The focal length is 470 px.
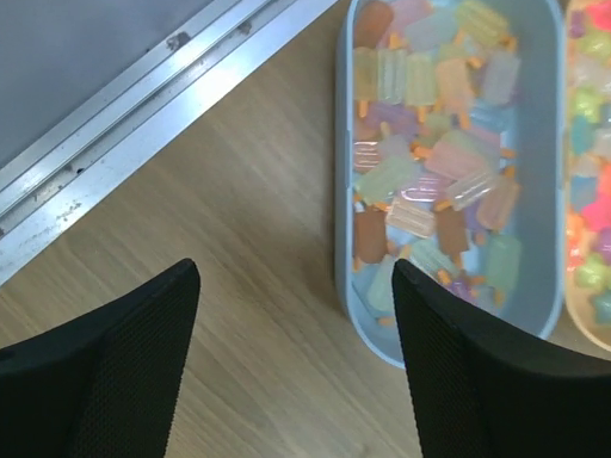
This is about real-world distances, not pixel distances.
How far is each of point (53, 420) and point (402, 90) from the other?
210 mm

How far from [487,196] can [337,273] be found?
3.48 inches

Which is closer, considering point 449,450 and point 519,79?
point 449,450

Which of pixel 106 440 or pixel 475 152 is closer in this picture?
pixel 106 440

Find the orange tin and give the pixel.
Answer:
[578,315]

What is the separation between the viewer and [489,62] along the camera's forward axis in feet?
0.777

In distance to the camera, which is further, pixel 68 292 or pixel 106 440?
pixel 68 292

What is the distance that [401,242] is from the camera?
0.804ft

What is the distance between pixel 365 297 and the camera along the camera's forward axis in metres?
0.235

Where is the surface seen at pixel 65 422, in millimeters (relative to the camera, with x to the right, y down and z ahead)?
(-37, 29, 72)

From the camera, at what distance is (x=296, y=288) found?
9.69 inches

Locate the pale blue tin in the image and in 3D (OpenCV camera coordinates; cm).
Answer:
(548, 99), at (11.7, -6.2, 22.0)

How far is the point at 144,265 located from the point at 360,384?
129 mm

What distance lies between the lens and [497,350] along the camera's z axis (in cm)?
8.1

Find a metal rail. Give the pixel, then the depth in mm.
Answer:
[107,123], 239 mm

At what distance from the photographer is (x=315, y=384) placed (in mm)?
249

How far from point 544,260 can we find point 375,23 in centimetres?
14.6

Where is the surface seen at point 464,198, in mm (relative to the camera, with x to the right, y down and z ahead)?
(83, -16, 240)

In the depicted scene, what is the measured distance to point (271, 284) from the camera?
24.5cm

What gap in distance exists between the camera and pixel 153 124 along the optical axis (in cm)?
23.9
